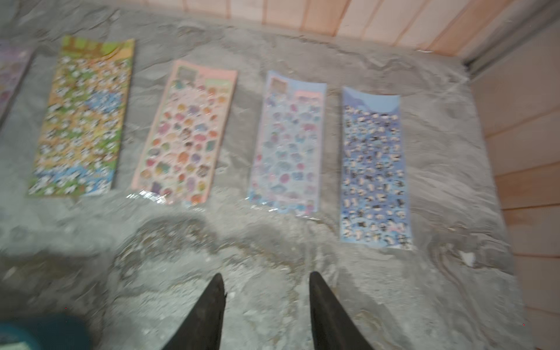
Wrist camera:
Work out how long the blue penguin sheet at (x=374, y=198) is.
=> around 0.222 metres
